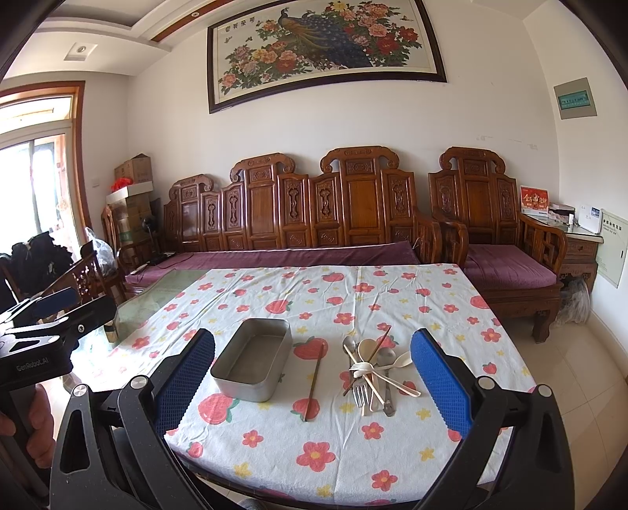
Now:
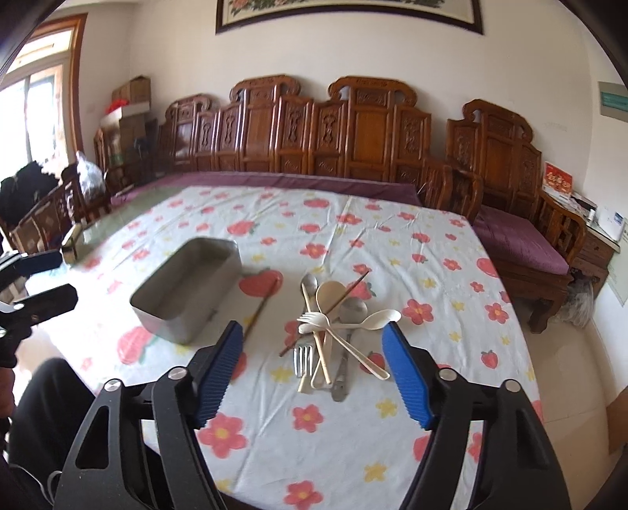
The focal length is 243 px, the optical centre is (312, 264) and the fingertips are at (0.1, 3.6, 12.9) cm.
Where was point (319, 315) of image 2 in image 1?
[364, 363]
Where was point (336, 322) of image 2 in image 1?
[376, 366]
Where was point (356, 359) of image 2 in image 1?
[396, 387]
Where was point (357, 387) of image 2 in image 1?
[400, 405]
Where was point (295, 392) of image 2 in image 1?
[360, 416]
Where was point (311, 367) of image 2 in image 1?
[367, 398]
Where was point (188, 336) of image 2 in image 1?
[268, 395]
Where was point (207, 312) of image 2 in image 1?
[277, 375]
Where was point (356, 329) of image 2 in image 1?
[390, 368]
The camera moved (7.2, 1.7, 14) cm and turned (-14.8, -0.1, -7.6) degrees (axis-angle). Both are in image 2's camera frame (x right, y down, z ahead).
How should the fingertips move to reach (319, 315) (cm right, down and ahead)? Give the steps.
Match in image 1: (364, 363)
Lens distortion: too large to triangulate
Depth ≈ 31.6 cm
Right of the camera = (x − centre x) × depth ÷ focal length = (319 − 312) × 31.6 ÷ 243 = 0.9 cm
Down from the camera = (y − centre y) × depth ÷ focal length = (315 − 264) × 31.6 ÷ 243 = 6.6 cm
From the fingertips = (right, down, depth) − fingertips = (0.9, 6.6, 31.6) − (0.1, 3.6, 12.9) = (0.8, 3.0, 18.7) cm
Between the fingers? no
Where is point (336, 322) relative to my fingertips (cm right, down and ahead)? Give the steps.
Match in image 1: (376, 366)
Lens distortion: too large to triangulate
Depth ≈ 34.7 cm
Right of the camera = (x − centre x) × depth ÷ focal length = (336 − 312) × 34.7 ÷ 243 = 3.4 cm
Down from the camera = (y − centre y) × depth ÷ focal length = (322 − 264) × 34.7 ÷ 243 = 8.3 cm
From the fingertips = (right, down, depth) − fingertips = (3.4, 8.3, 34.7) − (0.1, 3.6, 12.9) = (3.3, 4.7, 21.8) cm
Between the fingers? no
